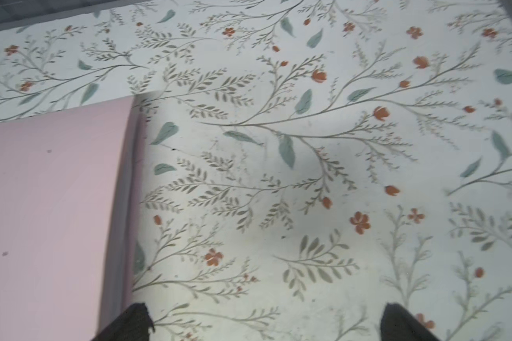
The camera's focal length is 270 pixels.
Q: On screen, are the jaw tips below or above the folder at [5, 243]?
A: Below.
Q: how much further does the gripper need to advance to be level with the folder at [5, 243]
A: 4.6 in.
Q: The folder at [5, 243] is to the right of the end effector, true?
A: No.
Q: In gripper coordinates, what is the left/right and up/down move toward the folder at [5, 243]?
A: Left by 8.8 in, down by 2.8 in.
